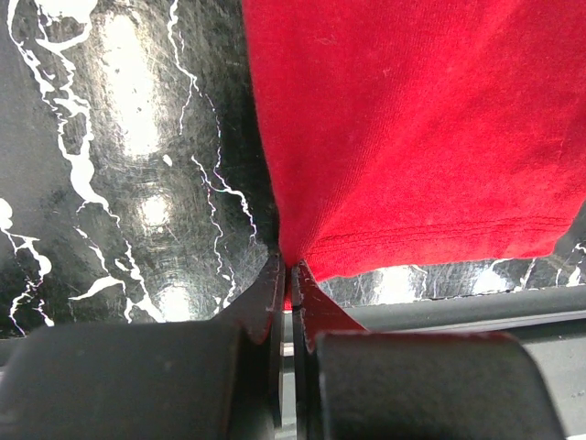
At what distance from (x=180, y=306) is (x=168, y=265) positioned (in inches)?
0.93

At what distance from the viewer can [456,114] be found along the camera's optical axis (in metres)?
0.14

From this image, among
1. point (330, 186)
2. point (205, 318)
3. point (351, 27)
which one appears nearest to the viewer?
point (205, 318)

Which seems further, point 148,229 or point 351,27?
point 148,229

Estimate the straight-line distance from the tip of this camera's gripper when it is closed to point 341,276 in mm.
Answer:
29

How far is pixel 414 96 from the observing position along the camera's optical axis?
12.4 cm

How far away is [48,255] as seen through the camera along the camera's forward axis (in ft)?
0.47

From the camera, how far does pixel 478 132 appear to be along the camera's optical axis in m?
0.14

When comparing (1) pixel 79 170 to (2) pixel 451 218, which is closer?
(1) pixel 79 170

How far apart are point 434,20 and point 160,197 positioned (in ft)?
0.37

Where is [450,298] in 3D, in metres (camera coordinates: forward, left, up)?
(0.192, -0.084, -0.041)

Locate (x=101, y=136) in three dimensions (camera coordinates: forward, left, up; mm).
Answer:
(123, 67, 30)

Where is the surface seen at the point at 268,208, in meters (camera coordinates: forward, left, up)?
(0.148, 0.011, 0.006)

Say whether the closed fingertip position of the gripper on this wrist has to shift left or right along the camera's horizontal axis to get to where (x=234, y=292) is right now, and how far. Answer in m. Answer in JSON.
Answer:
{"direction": "left", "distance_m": 0.026}

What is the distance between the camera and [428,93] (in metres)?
0.13

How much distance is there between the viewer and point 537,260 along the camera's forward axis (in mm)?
189

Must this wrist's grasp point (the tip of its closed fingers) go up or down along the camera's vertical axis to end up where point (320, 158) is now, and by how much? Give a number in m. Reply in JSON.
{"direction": "up", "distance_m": 0.043}

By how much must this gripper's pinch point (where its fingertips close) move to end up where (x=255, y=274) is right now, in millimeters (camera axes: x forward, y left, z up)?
(-28, 11, 2)

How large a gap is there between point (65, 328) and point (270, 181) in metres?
0.11

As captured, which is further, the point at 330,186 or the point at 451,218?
the point at 451,218

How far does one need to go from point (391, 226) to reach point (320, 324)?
0.285 ft

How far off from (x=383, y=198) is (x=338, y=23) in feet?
0.22

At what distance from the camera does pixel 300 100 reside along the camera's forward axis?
0.12m

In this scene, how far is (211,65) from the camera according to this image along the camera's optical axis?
118 millimetres

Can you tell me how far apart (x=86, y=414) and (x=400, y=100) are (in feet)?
0.40

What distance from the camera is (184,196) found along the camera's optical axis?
0.14 m

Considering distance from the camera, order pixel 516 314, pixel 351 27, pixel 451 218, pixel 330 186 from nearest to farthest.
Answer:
pixel 351 27
pixel 330 186
pixel 451 218
pixel 516 314
